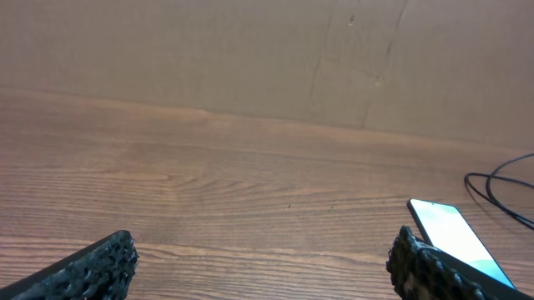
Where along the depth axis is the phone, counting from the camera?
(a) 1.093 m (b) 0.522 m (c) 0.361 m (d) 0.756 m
(c) 0.361 m
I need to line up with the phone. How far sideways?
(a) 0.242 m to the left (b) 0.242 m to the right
(b) 0.242 m to the right
